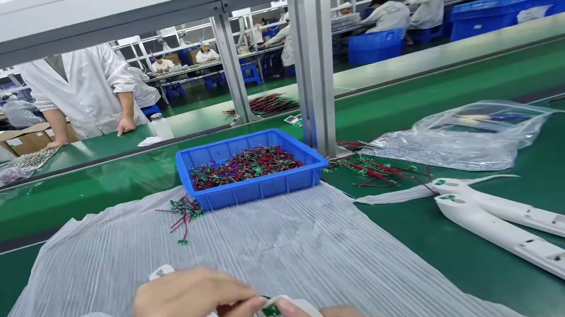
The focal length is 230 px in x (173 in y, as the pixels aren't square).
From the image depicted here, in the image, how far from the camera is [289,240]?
0.378 metres

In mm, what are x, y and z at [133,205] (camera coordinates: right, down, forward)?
(-280, 136, 412)

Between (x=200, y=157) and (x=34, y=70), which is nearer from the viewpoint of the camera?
(x=200, y=157)

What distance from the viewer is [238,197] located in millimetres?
426

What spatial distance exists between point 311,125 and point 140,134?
2.473 ft

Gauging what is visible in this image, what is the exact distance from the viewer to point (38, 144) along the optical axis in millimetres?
1341

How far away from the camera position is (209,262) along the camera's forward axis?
0.337 m

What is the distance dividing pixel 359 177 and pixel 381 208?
0.274 feet

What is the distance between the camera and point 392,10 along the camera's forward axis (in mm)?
4007

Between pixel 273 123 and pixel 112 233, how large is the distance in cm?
63.6

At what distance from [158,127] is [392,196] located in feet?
2.010

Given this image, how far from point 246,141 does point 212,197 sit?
202mm

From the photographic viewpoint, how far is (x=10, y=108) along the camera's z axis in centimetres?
220.7

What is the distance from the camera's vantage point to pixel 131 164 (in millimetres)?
1021

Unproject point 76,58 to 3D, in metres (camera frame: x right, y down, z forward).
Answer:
(-0.753, -0.514, 0.610)

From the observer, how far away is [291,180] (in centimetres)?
45.0

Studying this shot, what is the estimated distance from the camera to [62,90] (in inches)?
25.84

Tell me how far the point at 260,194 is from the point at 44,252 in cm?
39.7

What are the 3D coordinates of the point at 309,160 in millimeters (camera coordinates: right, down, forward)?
(45, 2, 485)
